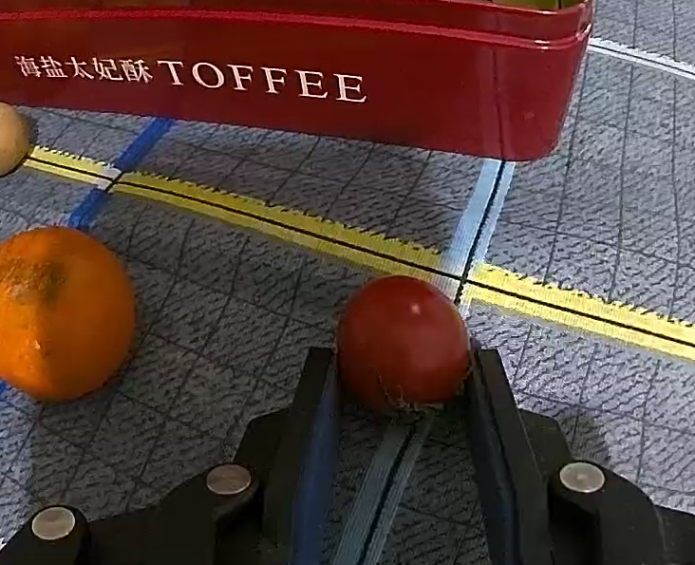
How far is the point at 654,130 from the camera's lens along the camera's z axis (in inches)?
6.30

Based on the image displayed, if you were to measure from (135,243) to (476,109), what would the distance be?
9.8 cm

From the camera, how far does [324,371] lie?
0.111 metres

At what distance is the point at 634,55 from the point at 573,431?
0.135m

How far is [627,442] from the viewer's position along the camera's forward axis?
0.389ft

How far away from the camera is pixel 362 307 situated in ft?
0.386

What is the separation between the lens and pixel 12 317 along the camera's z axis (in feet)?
0.368

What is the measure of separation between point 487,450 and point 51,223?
137 mm

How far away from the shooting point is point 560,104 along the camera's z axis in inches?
5.48

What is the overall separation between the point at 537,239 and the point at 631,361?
40 millimetres

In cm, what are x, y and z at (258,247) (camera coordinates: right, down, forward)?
(-2.3, -0.9, 14.9)

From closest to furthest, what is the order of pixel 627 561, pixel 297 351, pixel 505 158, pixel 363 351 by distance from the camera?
pixel 627 561
pixel 363 351
pixel 297 351
pixel 505 158

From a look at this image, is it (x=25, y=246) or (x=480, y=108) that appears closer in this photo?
(x=25, y=246)

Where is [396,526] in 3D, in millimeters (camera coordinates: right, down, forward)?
(9, 52, 116)

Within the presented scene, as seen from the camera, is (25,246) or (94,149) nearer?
(25,246)

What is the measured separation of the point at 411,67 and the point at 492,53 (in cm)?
2.1

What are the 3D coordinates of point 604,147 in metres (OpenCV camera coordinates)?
(0.076, -0.039, 0.159)

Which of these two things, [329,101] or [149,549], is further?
[329,101]

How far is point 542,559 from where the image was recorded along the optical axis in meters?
0.068

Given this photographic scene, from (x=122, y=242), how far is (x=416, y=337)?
0.290ft

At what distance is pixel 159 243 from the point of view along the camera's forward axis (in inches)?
5.99

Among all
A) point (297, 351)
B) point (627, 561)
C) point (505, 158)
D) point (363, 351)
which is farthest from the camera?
point (505, 158)

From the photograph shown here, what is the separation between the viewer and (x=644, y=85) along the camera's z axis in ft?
0.554
